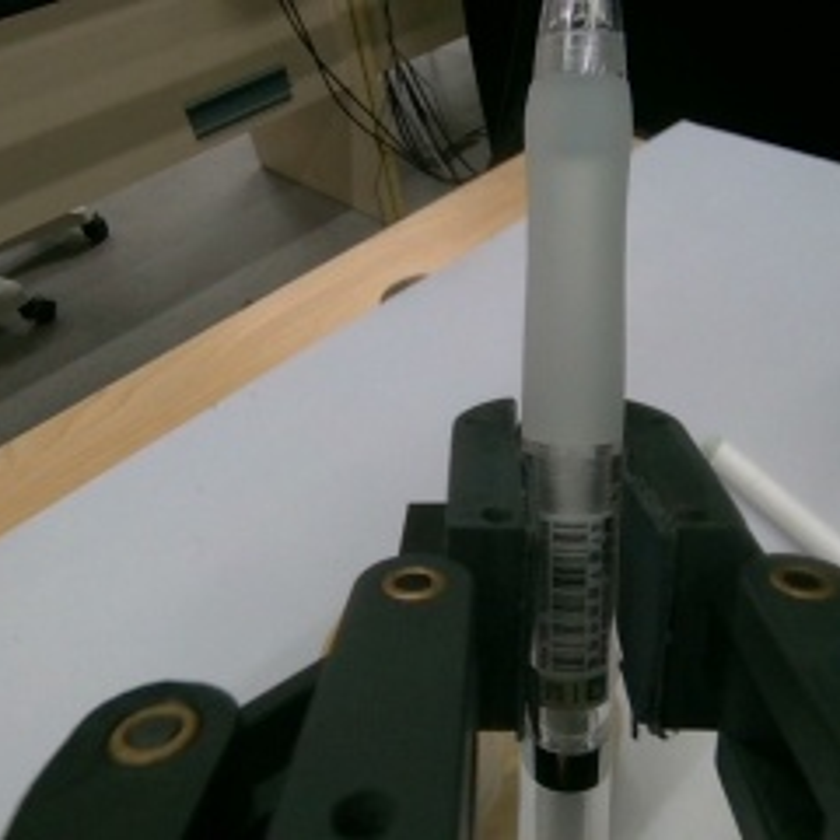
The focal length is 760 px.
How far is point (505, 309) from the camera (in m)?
0.423
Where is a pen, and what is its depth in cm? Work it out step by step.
Position in the image: (579, 113)
Opposite edges: (522, 396), (620, 397)
Apparent size = √((620 − 522)² + (397 − 396)²) = 98 px
Physical size ≈ 1.1 cm
Depth = focal length × physical size ÷ apparent size = 760 × 1.1 ÷ 98 = 8.5 cm
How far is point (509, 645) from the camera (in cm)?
8.0
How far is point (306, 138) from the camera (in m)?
1.836
